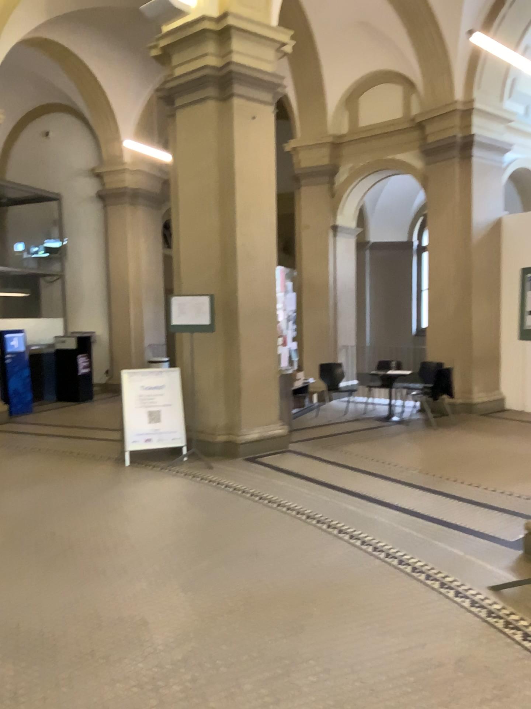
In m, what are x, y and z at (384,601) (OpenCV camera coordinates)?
(0.64, 1.35, 3.21)

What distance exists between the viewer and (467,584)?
339cm

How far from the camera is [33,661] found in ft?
8.93

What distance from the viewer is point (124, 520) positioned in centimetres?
450

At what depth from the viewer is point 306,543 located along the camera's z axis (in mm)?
4047

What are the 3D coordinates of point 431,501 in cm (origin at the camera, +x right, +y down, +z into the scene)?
(135, 122, 486)

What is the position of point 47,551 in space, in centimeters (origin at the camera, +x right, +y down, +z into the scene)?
(-147, 133, 396)

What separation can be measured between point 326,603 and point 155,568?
112cm

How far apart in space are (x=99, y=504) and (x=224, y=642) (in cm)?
235

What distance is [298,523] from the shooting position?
4422 mm

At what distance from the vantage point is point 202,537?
415cm

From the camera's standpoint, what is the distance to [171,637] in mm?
2900

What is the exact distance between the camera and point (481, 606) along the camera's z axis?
314 centimetres

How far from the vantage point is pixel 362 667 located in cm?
264
